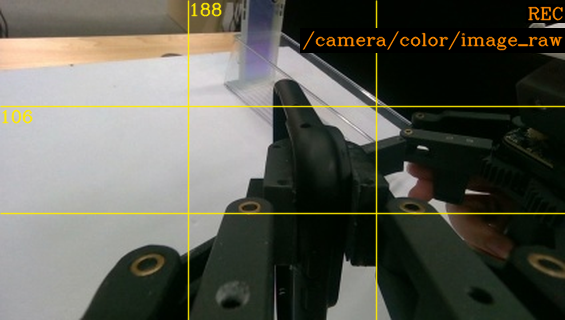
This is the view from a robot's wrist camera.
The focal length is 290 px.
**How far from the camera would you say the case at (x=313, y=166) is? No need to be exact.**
3 inches

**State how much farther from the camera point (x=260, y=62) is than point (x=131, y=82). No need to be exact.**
2 inches

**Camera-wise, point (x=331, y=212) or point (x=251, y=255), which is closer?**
Point (x=251, y=255)

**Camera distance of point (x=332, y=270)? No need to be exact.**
4 inches

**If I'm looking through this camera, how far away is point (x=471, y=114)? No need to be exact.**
7 inches

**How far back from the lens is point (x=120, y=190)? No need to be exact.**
9 inches

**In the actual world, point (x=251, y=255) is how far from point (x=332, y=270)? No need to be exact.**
2 inches

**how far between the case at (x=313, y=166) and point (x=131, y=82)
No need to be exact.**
13 inches

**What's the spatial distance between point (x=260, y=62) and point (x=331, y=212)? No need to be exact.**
14 inches

